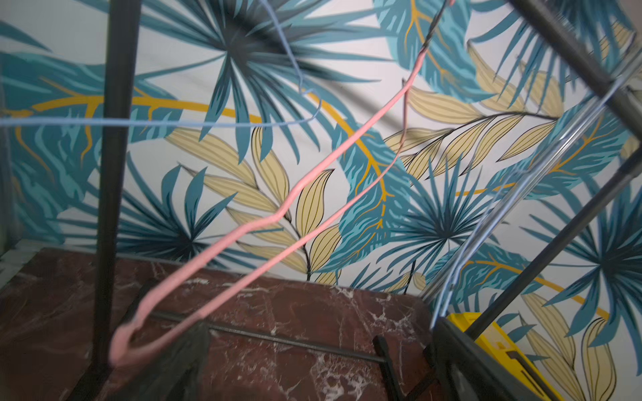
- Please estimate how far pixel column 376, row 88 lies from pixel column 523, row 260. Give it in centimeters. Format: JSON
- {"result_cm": 68.0}
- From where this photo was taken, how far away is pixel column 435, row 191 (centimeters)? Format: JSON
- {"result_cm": 68.5}
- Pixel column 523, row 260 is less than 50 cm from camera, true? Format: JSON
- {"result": false}
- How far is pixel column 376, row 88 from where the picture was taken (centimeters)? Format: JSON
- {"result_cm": 48.9}
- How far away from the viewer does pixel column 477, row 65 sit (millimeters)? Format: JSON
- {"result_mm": 522}
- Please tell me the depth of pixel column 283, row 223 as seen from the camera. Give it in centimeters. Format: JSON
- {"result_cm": 59.7}
